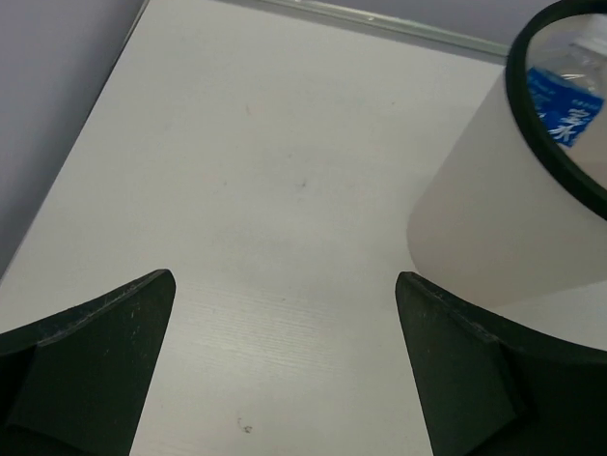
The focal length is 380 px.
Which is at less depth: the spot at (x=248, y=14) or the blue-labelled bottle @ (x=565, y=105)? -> blue-labelled bottle @ (x=565, y=105)
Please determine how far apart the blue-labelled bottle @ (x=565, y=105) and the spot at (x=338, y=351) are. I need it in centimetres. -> 29.1
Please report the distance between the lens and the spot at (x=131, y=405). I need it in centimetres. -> 11.3
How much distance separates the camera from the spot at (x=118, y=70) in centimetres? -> 51.4
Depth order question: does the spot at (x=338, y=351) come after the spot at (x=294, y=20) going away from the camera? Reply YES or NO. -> NO
